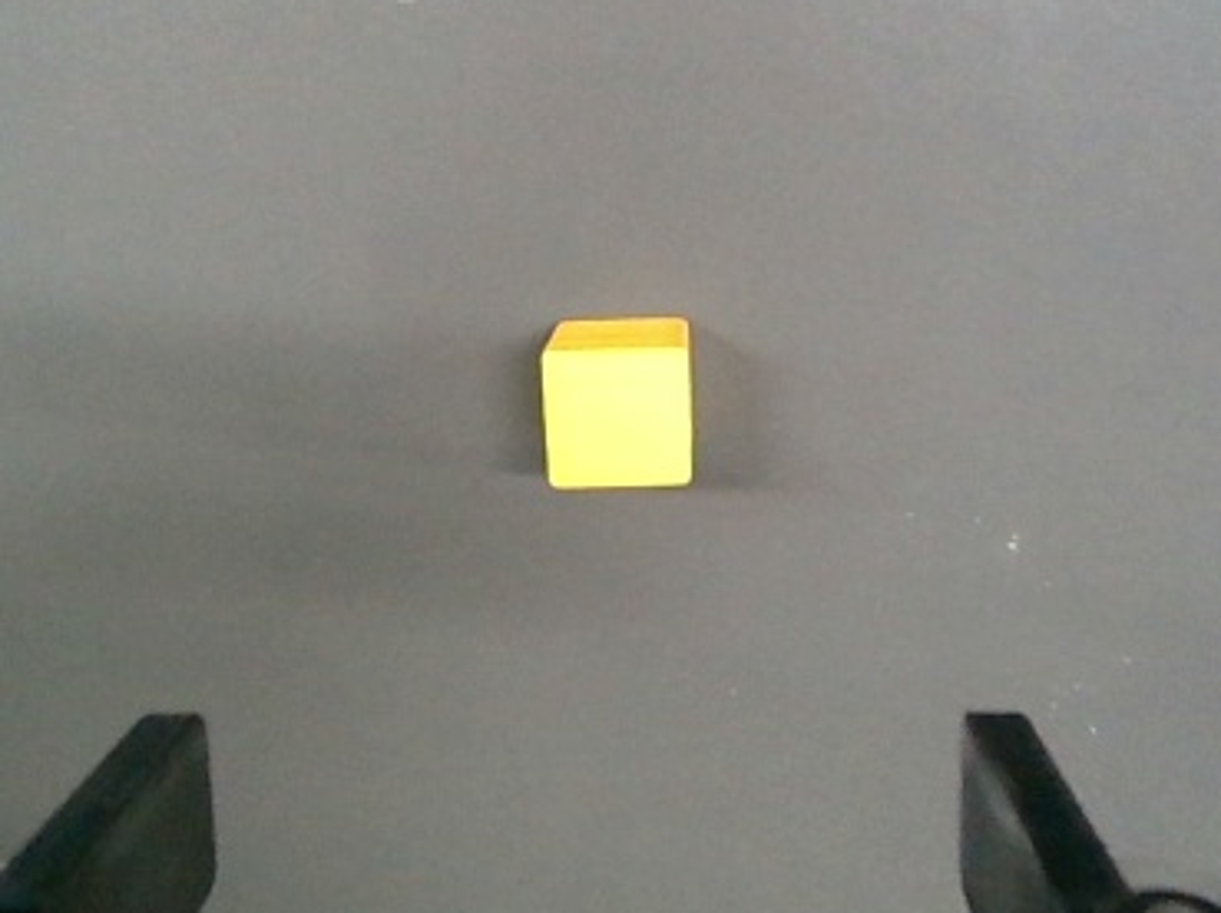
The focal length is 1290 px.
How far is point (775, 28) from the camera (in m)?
0.47
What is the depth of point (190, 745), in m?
0.15
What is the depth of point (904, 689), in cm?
51.5
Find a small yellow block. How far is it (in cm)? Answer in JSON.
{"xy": [617, 375], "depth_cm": 44.0}
